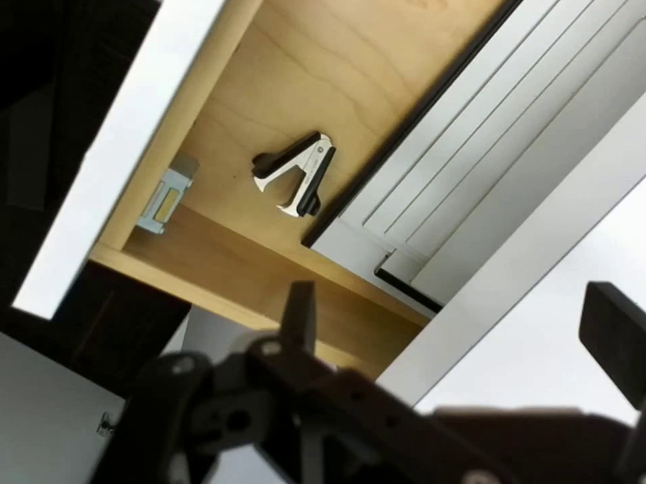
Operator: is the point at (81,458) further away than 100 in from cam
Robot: no
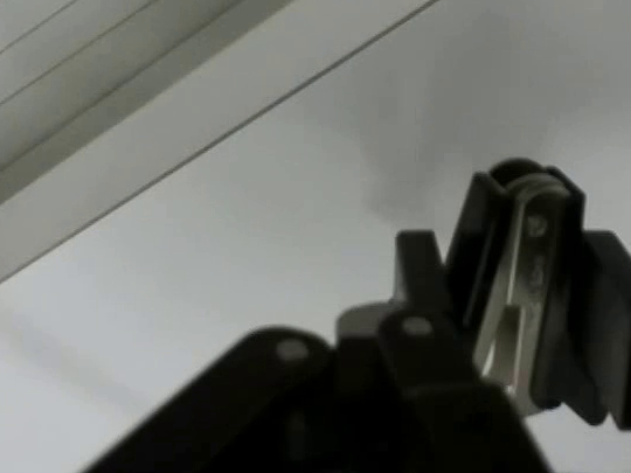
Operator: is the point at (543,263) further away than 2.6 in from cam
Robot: yes
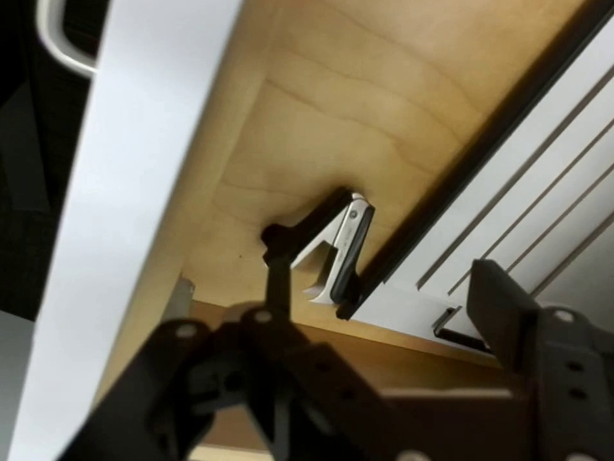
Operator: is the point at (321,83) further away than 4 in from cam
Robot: yes
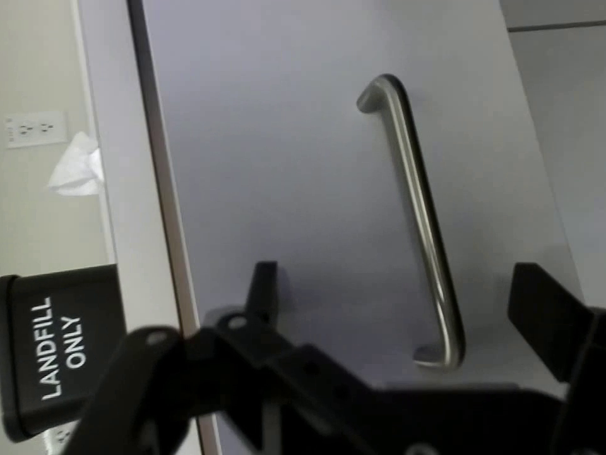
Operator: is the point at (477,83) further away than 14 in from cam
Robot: no
